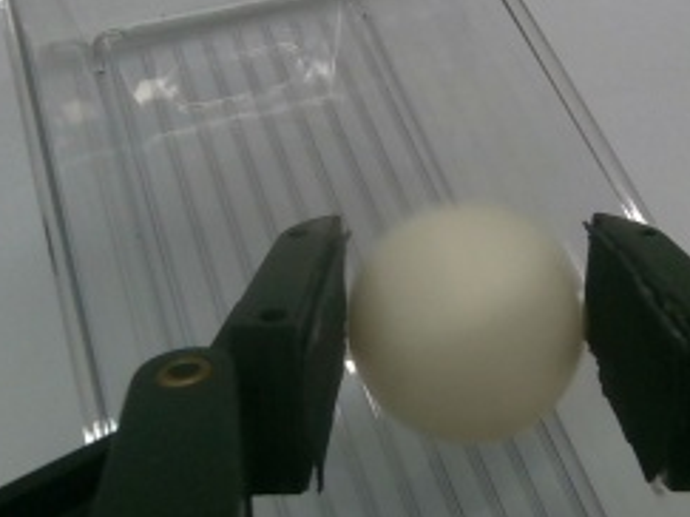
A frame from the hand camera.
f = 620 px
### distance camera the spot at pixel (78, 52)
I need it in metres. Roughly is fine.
0.21

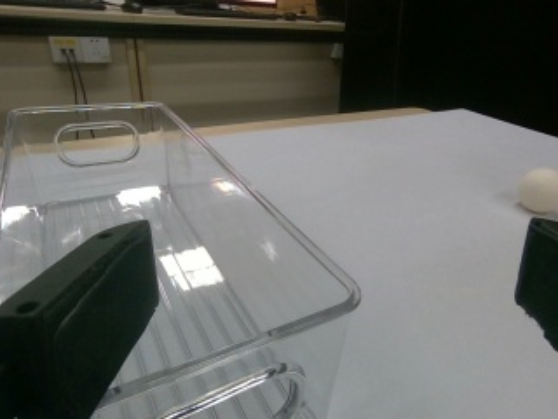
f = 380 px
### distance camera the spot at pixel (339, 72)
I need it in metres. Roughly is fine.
1.87

